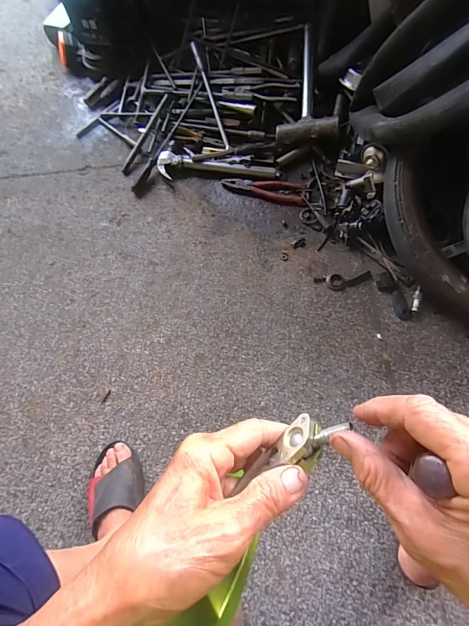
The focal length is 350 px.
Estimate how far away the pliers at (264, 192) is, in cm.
82.9
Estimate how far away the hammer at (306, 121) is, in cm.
87.3
